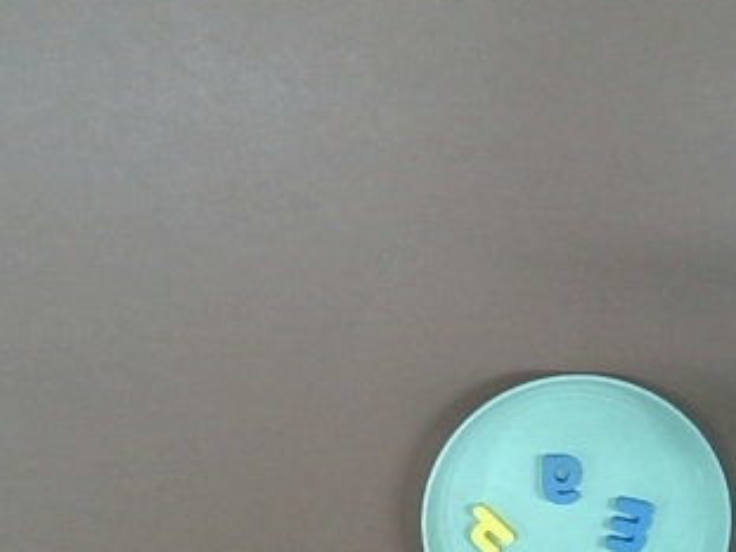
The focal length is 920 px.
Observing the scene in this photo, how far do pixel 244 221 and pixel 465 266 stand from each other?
146 millimetres

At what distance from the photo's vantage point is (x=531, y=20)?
57.4cm

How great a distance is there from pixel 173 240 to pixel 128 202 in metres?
0.038

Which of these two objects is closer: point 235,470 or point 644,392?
point 644,392

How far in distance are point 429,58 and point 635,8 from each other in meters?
0.131

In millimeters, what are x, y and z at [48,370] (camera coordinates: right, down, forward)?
(-214, 64, 627)

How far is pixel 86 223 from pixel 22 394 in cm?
12.5

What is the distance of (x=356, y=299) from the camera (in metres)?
0.603

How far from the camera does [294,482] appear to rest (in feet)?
2.036

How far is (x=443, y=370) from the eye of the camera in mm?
603

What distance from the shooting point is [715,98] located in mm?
569

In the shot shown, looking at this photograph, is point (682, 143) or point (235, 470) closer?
point (682, 143)

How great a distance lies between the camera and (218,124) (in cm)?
59.8

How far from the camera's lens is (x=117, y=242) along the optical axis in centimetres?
61.3

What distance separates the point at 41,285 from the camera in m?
0.620

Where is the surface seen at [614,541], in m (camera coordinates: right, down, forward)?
(0.165, 0.177, 0.597)

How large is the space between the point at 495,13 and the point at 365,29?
0.082 meters

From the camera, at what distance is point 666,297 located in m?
0.585

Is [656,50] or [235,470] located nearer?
[656,50]

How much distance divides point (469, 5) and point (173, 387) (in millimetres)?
313

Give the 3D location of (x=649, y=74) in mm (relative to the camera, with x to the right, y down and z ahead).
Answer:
(177, -126, 571)
